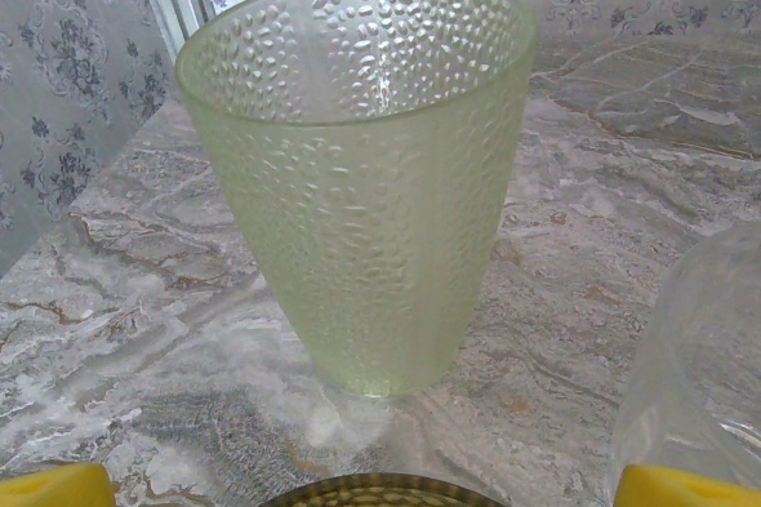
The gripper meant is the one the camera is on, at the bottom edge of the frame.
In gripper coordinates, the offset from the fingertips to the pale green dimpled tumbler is 0.003 meters to the right, 0.029 meters up and 0.040 meters forward.
